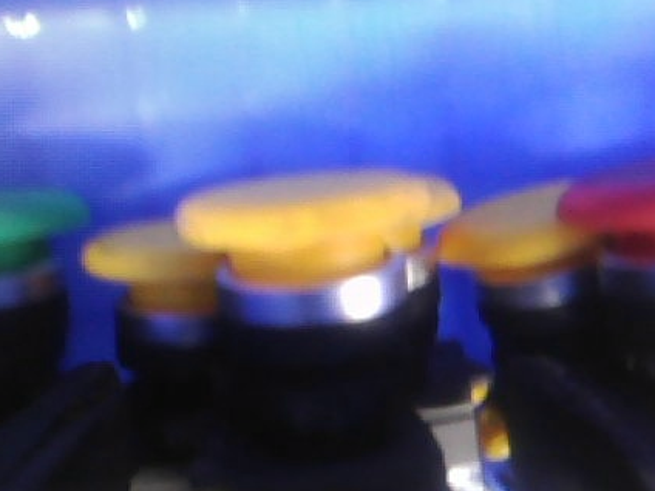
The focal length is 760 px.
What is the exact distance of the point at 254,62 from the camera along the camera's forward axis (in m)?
0.160

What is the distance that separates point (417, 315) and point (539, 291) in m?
0.023

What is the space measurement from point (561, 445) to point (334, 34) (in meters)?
0.099

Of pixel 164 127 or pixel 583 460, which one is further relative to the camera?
pixel 164 127

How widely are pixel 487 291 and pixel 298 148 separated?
0.050m

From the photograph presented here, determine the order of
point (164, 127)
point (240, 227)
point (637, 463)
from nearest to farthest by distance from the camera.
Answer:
1. point (637, 463)
2. point (240, 227)
3. point (164, 127)

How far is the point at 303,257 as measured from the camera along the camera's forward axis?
10.6 centimetres

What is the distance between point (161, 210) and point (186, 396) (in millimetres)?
44

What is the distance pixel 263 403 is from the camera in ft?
0.362

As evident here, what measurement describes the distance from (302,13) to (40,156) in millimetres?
62

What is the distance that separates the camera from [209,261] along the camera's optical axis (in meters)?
0.127

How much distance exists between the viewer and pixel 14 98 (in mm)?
156

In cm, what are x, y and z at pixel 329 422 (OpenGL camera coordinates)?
(0.0, -2.5, -10.9)

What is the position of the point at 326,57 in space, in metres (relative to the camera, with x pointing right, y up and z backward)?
(0.000, 0.040, -0.161)

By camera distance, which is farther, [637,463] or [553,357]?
[553,357]

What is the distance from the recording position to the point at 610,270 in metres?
0.123

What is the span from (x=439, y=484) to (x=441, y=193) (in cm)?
5.1

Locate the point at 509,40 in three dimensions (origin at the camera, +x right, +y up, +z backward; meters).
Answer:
(0.039, 0.044, -0.164)

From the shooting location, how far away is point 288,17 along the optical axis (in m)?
0.160

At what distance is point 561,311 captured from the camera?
0.138m

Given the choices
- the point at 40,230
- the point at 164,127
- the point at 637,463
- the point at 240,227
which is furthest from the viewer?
the point at 164,127

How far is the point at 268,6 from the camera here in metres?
0.159

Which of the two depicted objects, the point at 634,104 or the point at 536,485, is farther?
the point at 634,104
